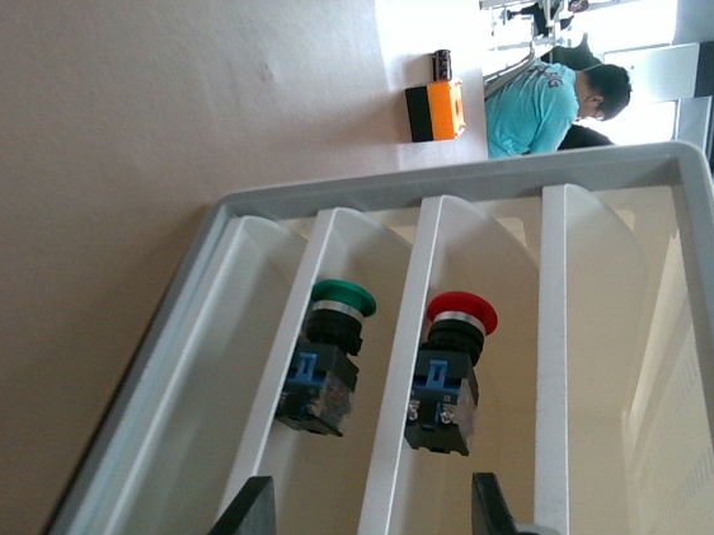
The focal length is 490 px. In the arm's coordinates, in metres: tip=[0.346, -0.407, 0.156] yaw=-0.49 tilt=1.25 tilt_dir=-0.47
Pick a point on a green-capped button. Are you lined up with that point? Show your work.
Green-capped button: at (329, 355)
Spot straight below the gripper: (35, 449)
Error right in the image ≈ 0.068 m
Error up in the image ≈ 0.035 m
Image right, in the arm's axes = (cos(yaw), sin(yaw)) = (cos(-0.49), sin(-0.49)) = (0.882, -0.471)
Image up, in the arm's axes = (-sin(yaw), cos(yaw)) = (0.471, 0.882)
Move = error right × image right + error up × image up = 0.068 × (0.882, -0.471) + 0.035 × (0.471, 0.882) = (0.076, -0.001) m
Goal = tip + move = (0.346, -0.407) + (0.076, -0.001) = (0.422, -0.408) m
Distance to move = √(0.076² + (-0.001)²) = 0.076 m
Lined up (within 0.02 m)? 0.076 ≥ 0.02, so no
